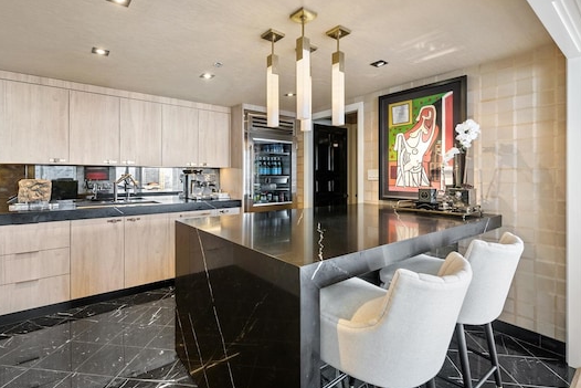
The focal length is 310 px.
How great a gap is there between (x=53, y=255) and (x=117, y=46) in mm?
1970

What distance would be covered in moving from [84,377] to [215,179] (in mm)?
2974

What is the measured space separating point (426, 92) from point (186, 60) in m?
2.34

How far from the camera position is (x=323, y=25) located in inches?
78.3

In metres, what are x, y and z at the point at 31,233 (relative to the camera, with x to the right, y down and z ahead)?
(-2.31, 0.35, 2.57)

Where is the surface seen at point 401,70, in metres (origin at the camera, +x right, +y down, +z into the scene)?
(1.04, -1.18, 2.92)

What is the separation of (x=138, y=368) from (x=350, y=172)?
4.50 metres

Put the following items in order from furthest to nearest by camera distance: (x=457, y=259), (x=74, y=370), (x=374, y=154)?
(x=374, y=154) → (x=74, y=370) → (x=457, y=259)

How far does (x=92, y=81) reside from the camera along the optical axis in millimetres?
2990

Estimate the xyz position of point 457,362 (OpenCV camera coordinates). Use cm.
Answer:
(114, 115, 225)

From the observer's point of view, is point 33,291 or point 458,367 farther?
point 33,291

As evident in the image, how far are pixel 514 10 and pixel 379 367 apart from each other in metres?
2.17

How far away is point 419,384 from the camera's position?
1088 mm

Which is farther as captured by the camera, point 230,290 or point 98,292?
point 98,292

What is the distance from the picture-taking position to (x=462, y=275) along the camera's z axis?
1.10 m

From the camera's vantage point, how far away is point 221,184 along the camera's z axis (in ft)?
14.9

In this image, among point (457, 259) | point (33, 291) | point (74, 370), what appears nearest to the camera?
point (457, 259)

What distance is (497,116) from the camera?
2.71 meters

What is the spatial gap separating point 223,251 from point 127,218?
2.22 metres

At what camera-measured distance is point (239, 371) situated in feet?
4.48

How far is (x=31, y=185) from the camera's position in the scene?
9.09ft

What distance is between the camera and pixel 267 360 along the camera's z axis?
118 cm

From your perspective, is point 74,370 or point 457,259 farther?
point 74,370
